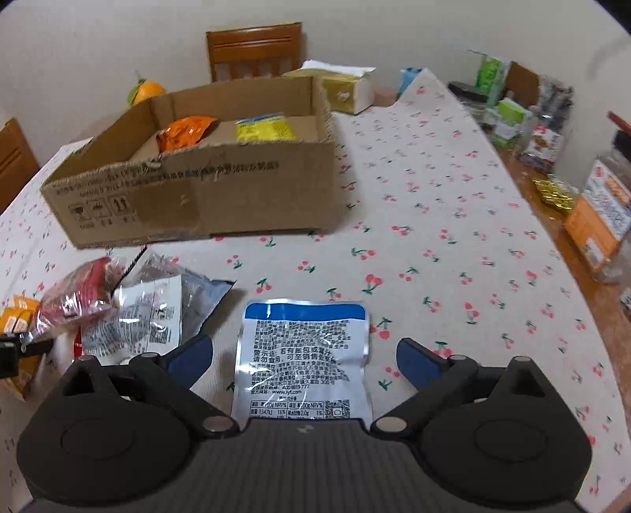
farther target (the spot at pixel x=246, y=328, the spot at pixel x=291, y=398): the spot at pixel x=246, y=328
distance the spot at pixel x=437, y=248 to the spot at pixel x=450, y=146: 8.7 inches
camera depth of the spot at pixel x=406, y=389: 5.9 inches
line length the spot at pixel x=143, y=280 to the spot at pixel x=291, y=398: 4.8 inches
